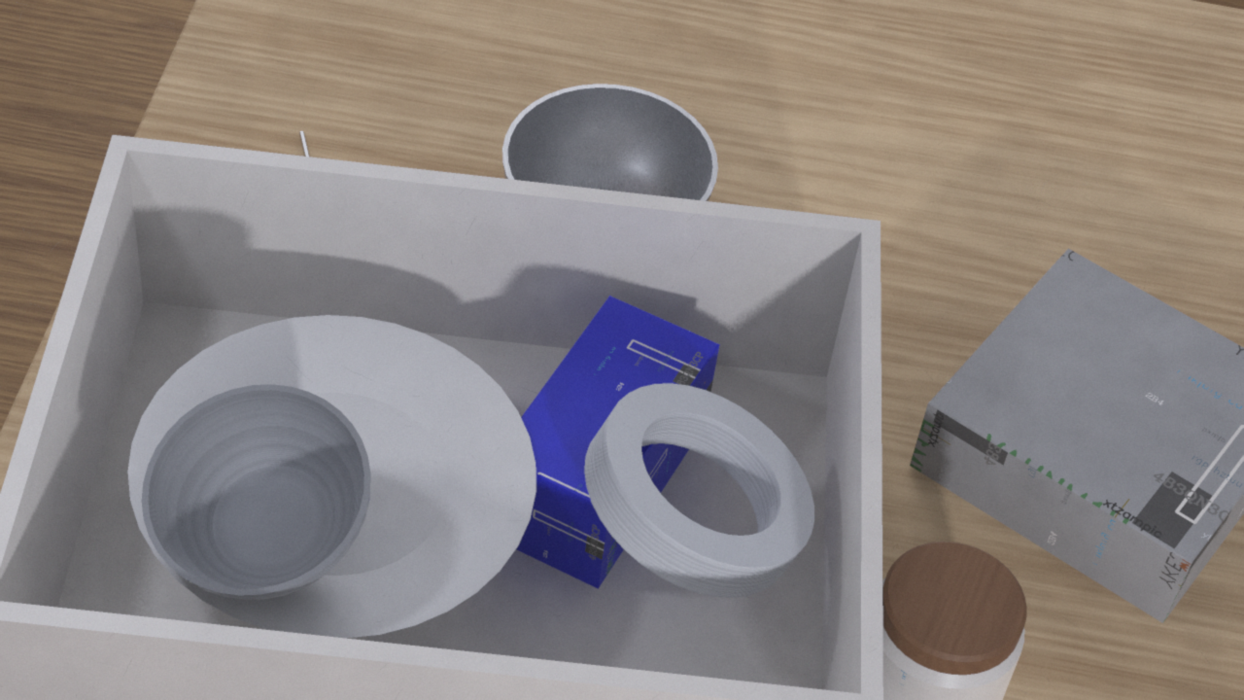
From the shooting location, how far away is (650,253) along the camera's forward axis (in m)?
1.21

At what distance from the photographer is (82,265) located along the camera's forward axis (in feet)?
3.67

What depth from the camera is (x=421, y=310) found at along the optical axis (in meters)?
1.25

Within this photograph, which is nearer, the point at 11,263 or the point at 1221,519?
the point at 1221,519

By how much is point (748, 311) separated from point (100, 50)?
1365 millimetres

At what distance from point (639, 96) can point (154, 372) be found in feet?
1.07

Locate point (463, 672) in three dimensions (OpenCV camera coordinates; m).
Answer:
(-0.069, 0.139, 0.990)

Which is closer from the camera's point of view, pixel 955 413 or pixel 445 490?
pixel 445 490

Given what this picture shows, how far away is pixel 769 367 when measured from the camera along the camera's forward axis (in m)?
1.27

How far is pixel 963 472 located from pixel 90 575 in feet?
1.49

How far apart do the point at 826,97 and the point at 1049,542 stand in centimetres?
35.4

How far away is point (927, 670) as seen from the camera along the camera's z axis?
1.06 meters

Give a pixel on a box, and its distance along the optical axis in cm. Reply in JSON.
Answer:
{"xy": [1098, 433], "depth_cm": 119.3}

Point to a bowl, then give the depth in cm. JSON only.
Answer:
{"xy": [257, 491], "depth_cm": 108.3}

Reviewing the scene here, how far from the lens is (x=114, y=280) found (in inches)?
46.36

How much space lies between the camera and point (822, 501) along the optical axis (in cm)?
121.3

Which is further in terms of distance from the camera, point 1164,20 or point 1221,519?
point 1164,20

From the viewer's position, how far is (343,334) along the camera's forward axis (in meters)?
1.16

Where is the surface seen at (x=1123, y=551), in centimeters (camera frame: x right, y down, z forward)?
(25.7, 10.3, 117.0)
